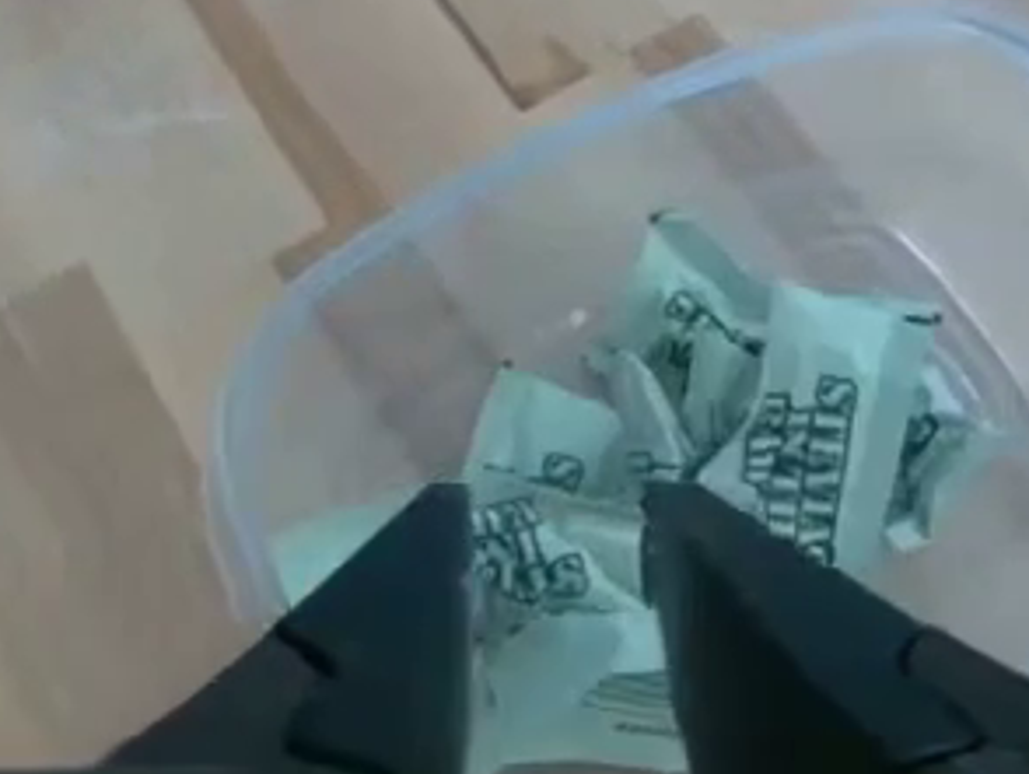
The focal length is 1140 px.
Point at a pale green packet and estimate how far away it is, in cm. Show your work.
Pixel: (803, 467)
Opposite edges: (753, 407), (902, 444)
Span in pixels = √((902 − 753)² + (444 − 407)²) = 154 px
Real span ≈ 2.4 cm
Distance from the camera = focal length × real span ÷ span in pixels = 1140 × 2.4 ÷ 154 = 17.8 cm
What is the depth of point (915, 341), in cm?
17.9
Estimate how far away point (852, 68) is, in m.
0.226
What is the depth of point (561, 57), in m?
0.230
